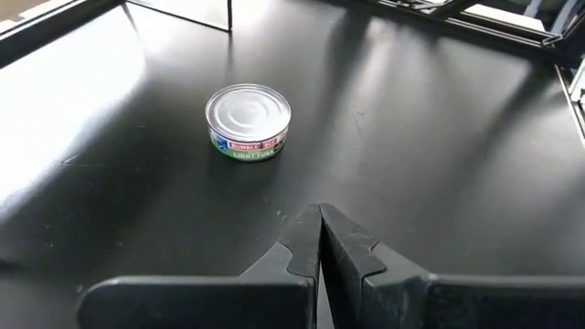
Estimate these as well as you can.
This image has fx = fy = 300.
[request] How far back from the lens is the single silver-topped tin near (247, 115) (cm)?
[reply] roughly 29.9cm
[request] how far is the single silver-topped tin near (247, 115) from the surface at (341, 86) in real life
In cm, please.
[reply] roughly 15.8cm
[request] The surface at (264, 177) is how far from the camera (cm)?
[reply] roughly 29.3cm
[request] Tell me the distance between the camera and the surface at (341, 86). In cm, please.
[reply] roughly 39.6cm
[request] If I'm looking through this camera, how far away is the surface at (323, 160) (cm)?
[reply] roughly 31.3cm
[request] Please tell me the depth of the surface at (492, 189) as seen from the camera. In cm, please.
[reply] roughly 31.2cm
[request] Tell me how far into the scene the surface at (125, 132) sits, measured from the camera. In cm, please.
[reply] roughly 31.1cm
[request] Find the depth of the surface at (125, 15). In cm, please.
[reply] roughly 45.1cm
